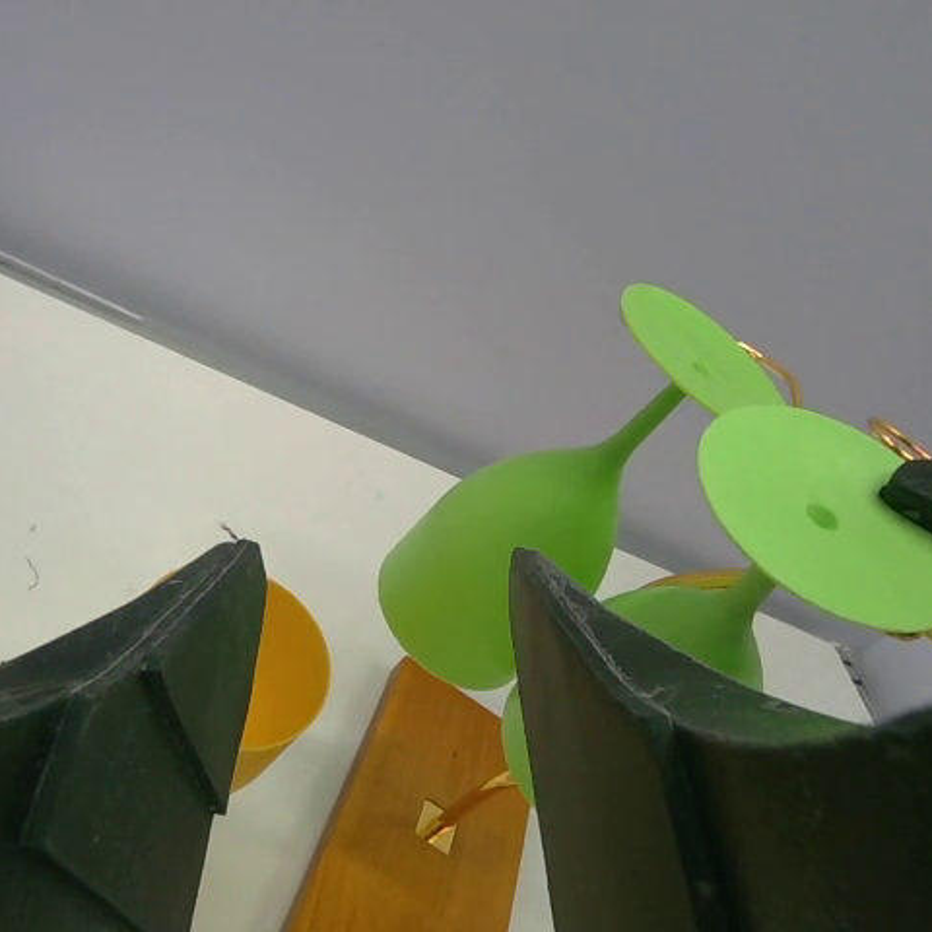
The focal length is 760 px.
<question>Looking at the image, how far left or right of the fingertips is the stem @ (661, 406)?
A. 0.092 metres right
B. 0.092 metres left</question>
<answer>A</answer>
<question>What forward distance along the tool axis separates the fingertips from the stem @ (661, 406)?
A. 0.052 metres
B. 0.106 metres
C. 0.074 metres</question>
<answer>B</answer>
